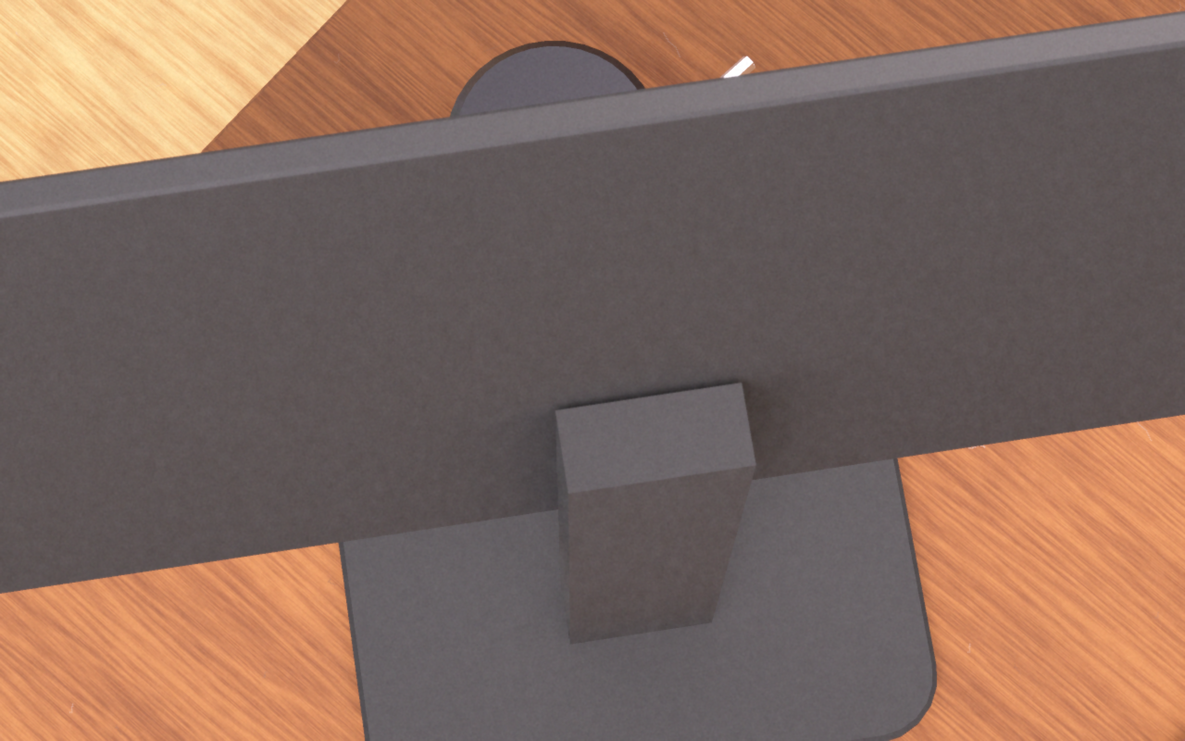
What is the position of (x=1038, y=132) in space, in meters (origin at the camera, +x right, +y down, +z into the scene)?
(0.102, -0.054, 0.633)

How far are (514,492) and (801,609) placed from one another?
0.194 meters

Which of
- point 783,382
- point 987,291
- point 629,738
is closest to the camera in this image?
point 987,291

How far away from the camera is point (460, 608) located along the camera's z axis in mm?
1065

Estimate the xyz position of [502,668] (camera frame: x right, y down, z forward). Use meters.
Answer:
(-0.034, 0.114, 1.059)

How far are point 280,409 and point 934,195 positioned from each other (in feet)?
0.661

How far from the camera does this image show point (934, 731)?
106.4 cm

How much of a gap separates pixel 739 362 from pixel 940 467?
0.315m

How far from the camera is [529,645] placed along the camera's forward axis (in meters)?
1.062

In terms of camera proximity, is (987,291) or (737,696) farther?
(737,696)

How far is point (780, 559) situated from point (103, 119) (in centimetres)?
110.1

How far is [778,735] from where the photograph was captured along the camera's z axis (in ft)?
3.456

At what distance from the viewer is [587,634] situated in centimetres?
104.7

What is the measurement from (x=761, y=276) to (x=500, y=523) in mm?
380

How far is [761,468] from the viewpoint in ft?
3.067

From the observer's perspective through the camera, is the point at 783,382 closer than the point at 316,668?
Yes

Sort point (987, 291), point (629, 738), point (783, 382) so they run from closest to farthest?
point (987, 291)
point (783, 382)
point (629, 738)

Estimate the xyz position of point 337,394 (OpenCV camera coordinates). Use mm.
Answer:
(-70, 6, 758)

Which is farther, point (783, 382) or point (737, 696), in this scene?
point (737, 696)

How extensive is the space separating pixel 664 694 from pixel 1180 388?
0.248 metres

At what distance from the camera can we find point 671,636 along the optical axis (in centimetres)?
106.3

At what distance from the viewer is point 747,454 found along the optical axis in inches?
31.67

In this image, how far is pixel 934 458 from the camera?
109.2 cm
